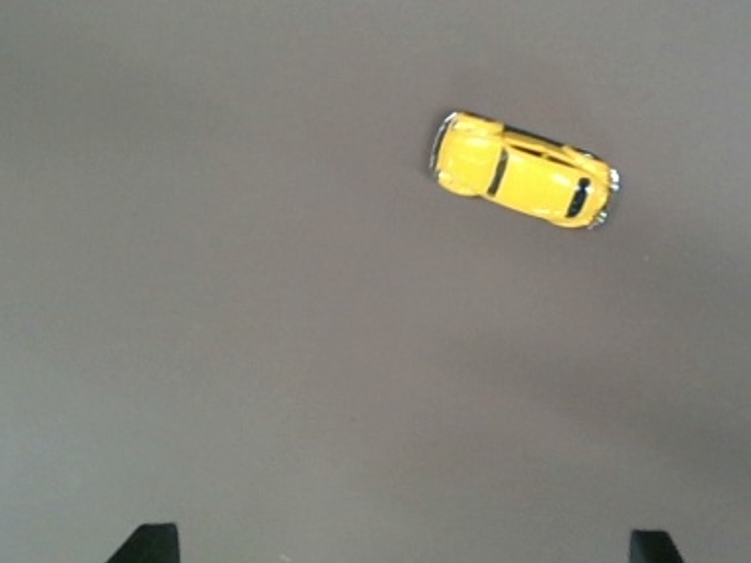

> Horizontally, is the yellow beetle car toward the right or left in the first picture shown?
right
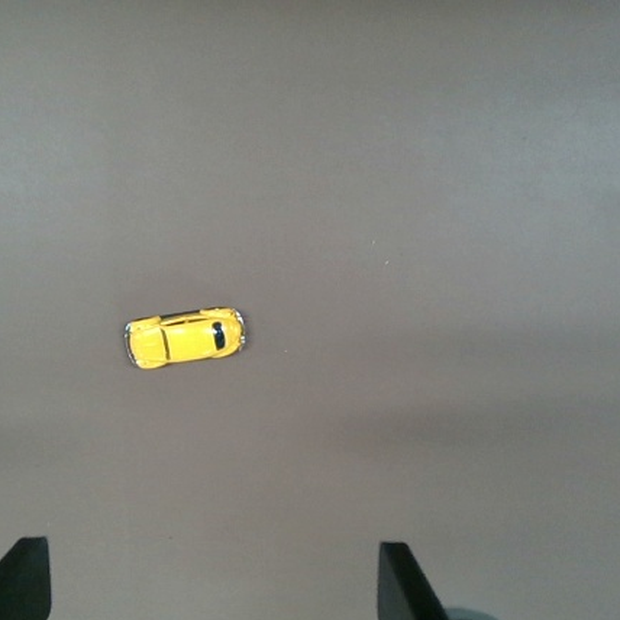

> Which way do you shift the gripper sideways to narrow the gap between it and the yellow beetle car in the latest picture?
left
